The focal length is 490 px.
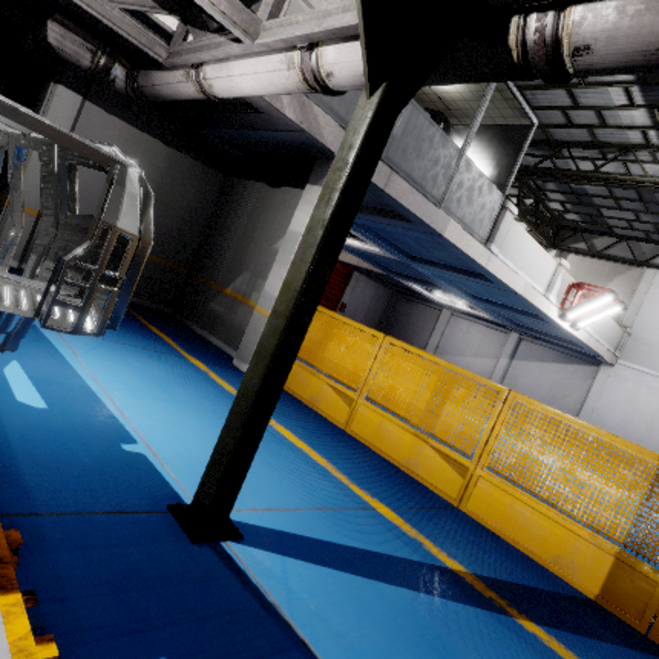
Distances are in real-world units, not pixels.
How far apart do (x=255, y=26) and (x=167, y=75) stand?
7.19ft

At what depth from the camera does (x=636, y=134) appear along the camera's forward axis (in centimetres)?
1340

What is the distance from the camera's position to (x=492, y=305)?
1715cm

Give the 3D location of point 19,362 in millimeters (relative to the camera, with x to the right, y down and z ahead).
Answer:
(-2807, 300, 4467)

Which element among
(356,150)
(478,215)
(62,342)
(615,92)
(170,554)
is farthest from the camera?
(615,92)

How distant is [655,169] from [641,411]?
910 centimetres

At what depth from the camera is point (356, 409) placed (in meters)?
7.01

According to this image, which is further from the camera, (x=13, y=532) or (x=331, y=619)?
(x=331, y=619)

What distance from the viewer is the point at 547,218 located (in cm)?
2248

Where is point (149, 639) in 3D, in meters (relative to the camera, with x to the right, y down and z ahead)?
(-0.75, 1.29, 2.03)

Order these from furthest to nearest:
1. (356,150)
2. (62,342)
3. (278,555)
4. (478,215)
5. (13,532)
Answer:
(478,215), (62,342), (278,555), (356,150), (13,532)

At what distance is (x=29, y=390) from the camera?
13.0 feet

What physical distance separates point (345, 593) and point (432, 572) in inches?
42.2

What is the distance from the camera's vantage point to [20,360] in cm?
452

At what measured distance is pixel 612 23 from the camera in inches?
91.2

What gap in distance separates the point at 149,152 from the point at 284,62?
6.48 metres

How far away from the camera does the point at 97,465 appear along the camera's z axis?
3.25 metres

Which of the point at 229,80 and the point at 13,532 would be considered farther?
the point at 229,80

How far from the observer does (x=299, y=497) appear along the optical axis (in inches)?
161

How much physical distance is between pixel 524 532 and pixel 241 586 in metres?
3.63

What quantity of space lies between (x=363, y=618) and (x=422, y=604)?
60 cm

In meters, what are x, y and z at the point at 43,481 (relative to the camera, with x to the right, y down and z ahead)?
(-1.64, 0.88, 2.82)
